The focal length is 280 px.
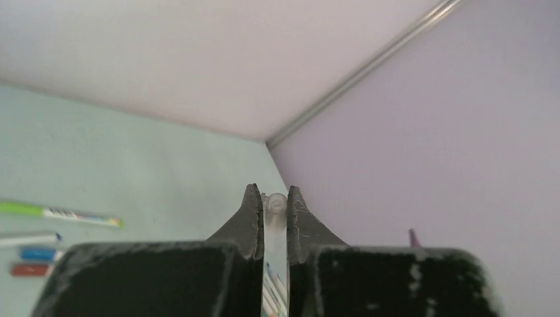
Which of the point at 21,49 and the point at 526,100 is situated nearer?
the point at 21,49

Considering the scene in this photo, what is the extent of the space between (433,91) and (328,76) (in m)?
0.280

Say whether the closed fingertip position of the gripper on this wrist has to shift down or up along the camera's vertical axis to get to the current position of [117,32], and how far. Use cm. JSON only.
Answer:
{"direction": "up", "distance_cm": 21.2}

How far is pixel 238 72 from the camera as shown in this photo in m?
0.627

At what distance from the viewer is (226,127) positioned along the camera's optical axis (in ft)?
2.575

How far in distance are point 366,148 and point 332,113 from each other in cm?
15.5

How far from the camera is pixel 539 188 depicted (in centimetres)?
61.8

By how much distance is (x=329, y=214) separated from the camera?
863mm

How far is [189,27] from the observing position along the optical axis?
1.571ft

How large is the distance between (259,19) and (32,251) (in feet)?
1.603

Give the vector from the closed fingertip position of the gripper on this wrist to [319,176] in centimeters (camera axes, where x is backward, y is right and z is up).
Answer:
(-74.1, 12.1, -3.5)

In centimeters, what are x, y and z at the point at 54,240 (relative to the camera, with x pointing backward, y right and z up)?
(-34.9, -28.3, -10.1)

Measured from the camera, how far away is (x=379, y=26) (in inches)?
27.91

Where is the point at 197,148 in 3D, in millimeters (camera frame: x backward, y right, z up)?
(-670, -201, 24)

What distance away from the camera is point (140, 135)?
0.560 metres

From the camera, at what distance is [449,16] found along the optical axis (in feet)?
2.424

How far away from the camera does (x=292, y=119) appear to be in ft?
3.043

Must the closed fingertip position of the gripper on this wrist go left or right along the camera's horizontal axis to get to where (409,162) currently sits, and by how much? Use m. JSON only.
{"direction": "right", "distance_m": 0.346}

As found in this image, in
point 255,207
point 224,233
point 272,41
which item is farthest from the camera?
point 272,41

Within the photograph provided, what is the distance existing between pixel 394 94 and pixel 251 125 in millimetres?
416

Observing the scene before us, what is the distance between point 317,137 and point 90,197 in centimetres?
64.4

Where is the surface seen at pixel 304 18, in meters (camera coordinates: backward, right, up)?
(-0.578, 0.046, 0.287)

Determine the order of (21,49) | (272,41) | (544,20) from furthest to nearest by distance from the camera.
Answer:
(544,20), (272,41), (21,49)

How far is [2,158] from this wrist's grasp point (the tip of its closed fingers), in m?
0.414

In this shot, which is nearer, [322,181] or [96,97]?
[96,97]

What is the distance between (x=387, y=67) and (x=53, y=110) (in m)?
0.783

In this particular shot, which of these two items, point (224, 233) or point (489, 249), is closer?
point (224, 233)
